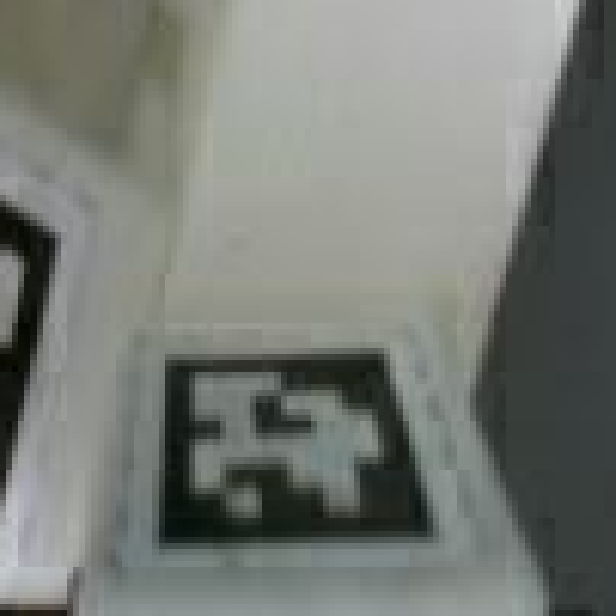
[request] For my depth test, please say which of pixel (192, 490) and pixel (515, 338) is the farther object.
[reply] Pixel (515, 338) is more distant.
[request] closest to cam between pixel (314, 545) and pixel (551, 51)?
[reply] Pixel (314, 545), I think.
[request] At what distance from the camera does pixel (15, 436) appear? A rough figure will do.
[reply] It's about 0.09 meters away.
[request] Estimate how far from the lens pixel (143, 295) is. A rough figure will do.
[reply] About 0.09 meters.
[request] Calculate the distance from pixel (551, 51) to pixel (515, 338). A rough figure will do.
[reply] The distance is about 0.12 meters.
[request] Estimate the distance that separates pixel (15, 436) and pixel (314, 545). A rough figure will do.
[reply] The distance is about 0.04 meters.
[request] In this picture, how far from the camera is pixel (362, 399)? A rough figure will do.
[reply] Maybe 0.08 meters.
